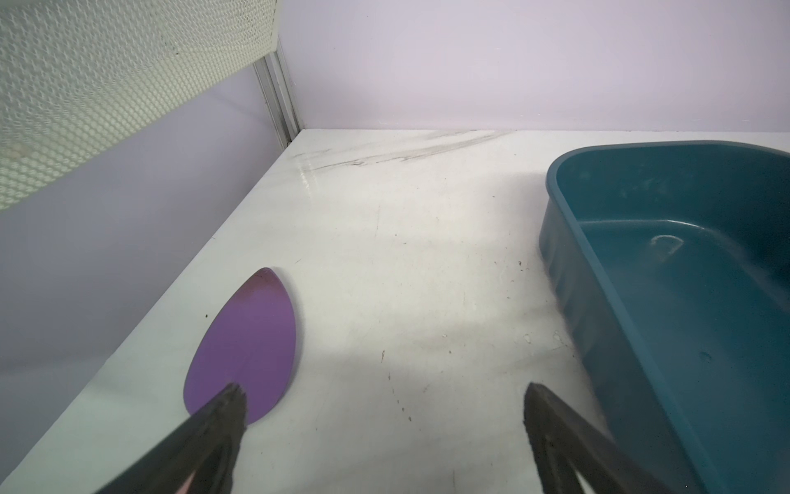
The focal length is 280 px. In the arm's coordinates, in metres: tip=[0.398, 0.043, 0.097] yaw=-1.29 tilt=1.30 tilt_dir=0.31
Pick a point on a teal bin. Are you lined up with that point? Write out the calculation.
Teal bin: at (684, 299)
Going straight down, the gripper lands at: (401, 463)
Error right in the picture ≈ 0.192 m
Error up in the picture ≈ 0.075 m
Picture right, in the arm's axes = (cos(yaw), sin(yaw)) = (cos(-1.29), sin(-1.29)) = (0.277, -0.961)
Picture up, in the arm's axes = (-sin(yaw), cos(yaw)) = (0.961, 0.277)
Move = error right × picture right + error up × picture up = 0.192 × (0.277, -0.961) + 0.075 × (0.961, 0.277) = (0.125, -0.164) m
Target = tip + move = (0.398, 0.043) + (0.125, -0.164) = (0.523, -0.121) m
Length of the move = √(0.125² + (-0.164)²) = 0.206 m
Lined up (within 0.02 m)? 0.206 ≥ 0.02, so no
